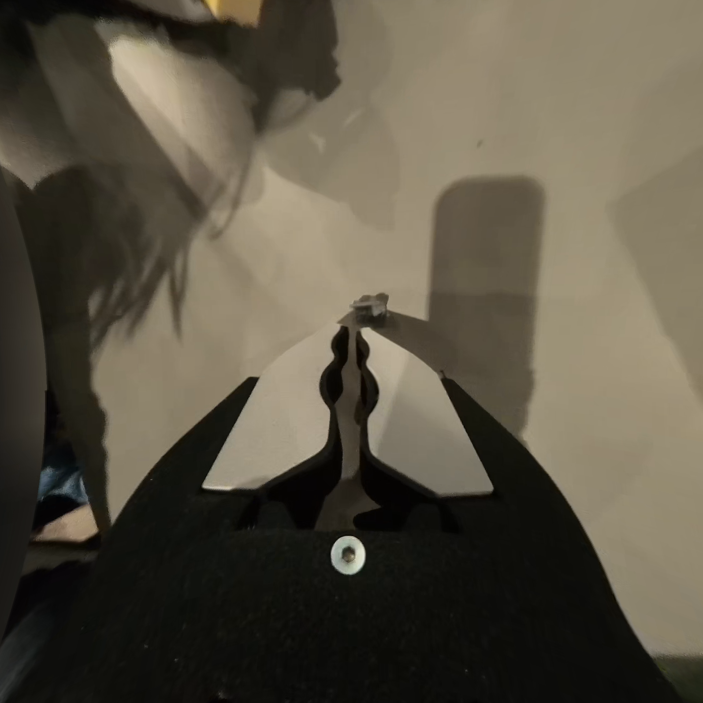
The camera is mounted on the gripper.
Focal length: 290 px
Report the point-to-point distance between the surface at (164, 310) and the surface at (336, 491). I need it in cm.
About 15.9cm.

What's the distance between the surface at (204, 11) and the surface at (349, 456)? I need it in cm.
I'd say 19.6cm.

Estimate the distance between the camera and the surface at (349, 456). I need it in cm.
The surface at (349, 456) sits about 16.5cm away.

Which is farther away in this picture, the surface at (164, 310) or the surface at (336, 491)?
The surface at (164, 310) is deeper.

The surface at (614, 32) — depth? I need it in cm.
Estimated at 12.8cm.

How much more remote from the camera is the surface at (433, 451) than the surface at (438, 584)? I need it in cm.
That's about 2.5cm.

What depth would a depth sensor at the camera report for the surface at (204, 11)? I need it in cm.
About 10.5cm from the camera.

